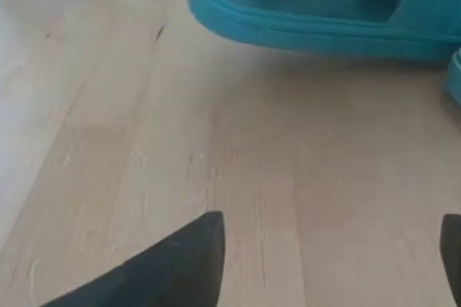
**Question:** After a 9 cm push forward along its pointing axis, is the end effector still shy of the dark green slide located at x=351, y=8? Return a boolean.
**Answer:** true

**Question:** Left of the end effector or right of it, where's the dark green slide located at x=351, y=8? Tell me briefly.
**Answer:** Right for the dark green slide located at x=351, y=8.

**Question:** In its own camera frame, must the tool tip rise or drop to point straight at the dark green slide located at x=351, y=8? Answer in a sentence.
**Answer:** Shift up, then it points at the dark green slide located at x=351, y=8.

